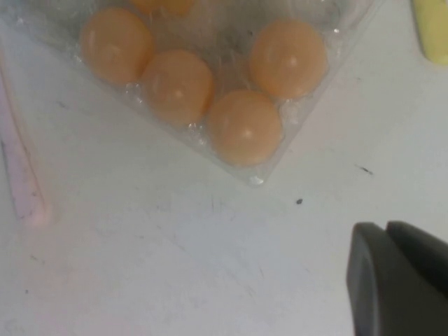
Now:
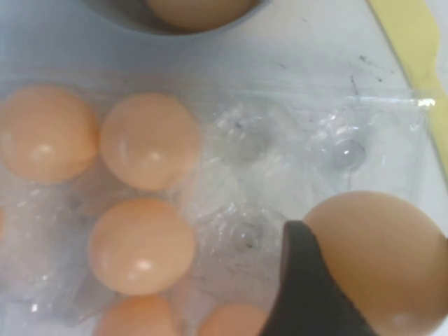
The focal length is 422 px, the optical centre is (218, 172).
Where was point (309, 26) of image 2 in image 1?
out of view
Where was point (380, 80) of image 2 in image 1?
out of view
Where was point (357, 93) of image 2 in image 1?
out of view
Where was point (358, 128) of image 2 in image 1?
out of view
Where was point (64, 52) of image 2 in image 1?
out of view
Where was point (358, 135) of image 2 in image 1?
out of view
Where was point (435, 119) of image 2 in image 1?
out of view
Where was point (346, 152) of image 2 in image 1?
out of view
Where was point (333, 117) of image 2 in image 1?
out of view
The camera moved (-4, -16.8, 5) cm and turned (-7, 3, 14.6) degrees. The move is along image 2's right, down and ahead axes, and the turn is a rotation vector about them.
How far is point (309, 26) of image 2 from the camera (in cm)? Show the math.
In image 1: out of view, so can't triangulate
Depth ≈ 21.6 cm
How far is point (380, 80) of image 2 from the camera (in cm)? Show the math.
In image 1: out of view, so can't triangulate
Depth ≈ 21.4 cm
